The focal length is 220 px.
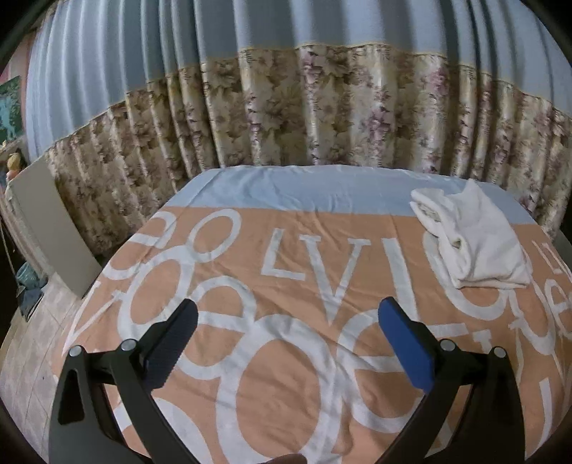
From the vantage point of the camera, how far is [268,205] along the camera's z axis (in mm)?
454

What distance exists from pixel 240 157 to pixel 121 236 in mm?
1188

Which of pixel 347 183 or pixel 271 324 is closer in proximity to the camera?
pixel 271 324

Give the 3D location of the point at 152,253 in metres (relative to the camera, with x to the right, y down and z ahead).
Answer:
(-0.252, 0.036, 0.357)

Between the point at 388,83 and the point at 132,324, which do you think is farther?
the point at 388,83

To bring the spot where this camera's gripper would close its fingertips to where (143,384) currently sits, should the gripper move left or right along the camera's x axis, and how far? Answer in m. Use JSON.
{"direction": "left", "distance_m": 0.046}

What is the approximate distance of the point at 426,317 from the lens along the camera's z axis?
0.21 m

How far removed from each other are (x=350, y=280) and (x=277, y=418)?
0.639 feet

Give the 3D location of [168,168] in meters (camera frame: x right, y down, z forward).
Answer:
(-0.533, -0.297, 0.855)

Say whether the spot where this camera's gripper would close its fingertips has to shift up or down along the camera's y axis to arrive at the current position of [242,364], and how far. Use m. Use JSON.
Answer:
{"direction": "down", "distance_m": 0.103}

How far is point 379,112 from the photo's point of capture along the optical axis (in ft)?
1.92

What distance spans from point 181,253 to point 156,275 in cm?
6.1

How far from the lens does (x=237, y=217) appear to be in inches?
16.82

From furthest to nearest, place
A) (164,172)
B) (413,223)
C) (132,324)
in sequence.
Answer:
(164,172) > (413,223) > (132,324)

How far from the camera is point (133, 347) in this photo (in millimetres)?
60

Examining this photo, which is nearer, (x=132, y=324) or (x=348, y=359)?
(x=348, y=359)

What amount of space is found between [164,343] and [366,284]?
25.4 centimetres

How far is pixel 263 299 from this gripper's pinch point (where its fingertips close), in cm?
14.9

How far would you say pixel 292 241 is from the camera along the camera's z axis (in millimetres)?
356

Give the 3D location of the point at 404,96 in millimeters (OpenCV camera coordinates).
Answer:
(428, -502, 596)

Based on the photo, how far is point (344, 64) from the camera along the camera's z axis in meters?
0.59

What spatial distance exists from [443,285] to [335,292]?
0.16 m

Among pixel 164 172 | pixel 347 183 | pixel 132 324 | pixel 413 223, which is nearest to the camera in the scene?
pixel 132 324

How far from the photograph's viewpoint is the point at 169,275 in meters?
0.31

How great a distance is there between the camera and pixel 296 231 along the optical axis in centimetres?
37.9

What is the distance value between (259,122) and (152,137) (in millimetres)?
557

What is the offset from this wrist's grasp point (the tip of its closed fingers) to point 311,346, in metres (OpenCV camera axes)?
(0.027, 0.085, 0.082)
